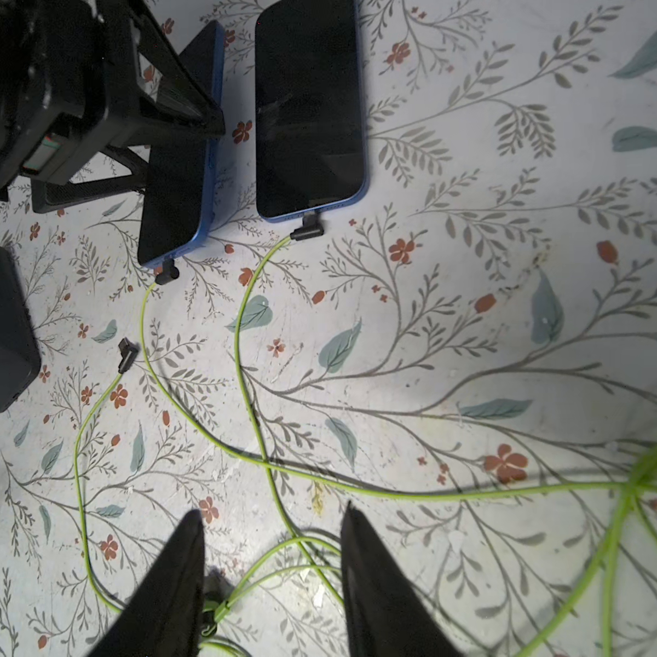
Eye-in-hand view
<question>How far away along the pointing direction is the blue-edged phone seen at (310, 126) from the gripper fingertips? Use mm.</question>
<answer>191 mm</answer>
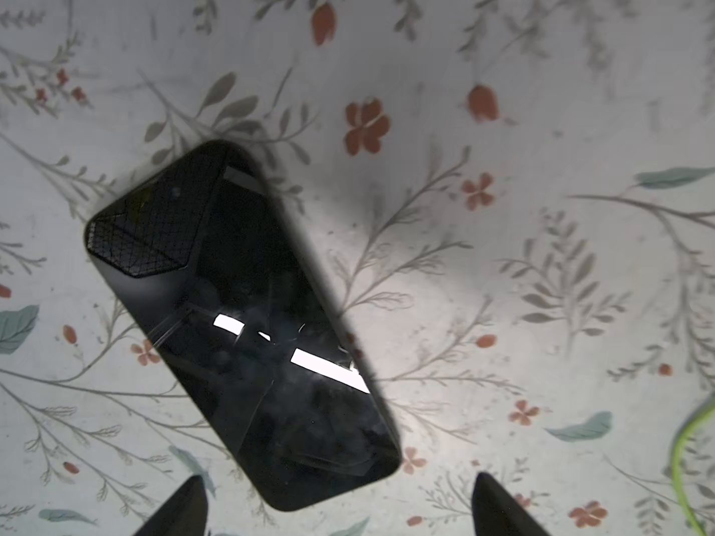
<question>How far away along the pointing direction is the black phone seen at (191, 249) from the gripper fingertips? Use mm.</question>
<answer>54 mm</answer>
